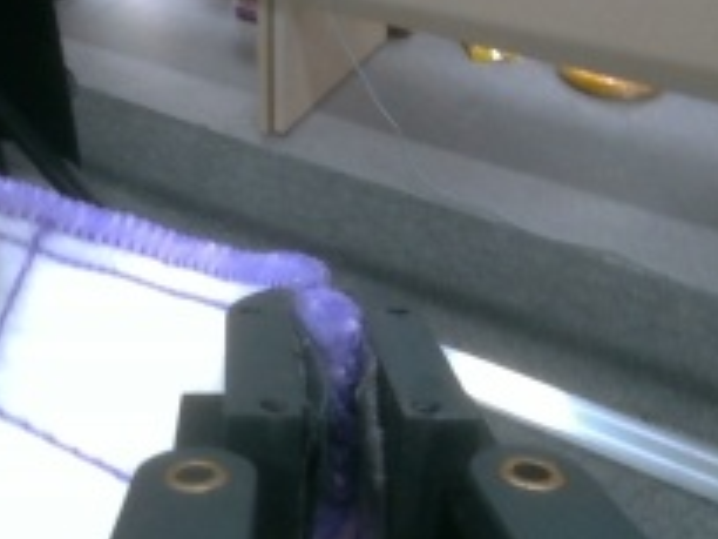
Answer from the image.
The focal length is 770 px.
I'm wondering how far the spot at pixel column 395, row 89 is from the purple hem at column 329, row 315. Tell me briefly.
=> Around 1.96 meters, point to point.
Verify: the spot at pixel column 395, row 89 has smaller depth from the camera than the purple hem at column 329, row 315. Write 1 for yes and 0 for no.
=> 0
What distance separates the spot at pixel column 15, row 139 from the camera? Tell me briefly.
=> It's roughly 1.41 meters from the lens.
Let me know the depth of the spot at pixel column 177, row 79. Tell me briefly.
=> That's 1.98 meters.
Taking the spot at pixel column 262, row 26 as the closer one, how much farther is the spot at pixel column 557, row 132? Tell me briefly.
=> Something like 0.27 meters.
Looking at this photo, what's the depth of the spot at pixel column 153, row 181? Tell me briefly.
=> Roughly 1.65 meters from the viewpoint.
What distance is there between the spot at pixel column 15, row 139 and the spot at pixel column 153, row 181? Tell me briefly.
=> Close to 0.32 meters.
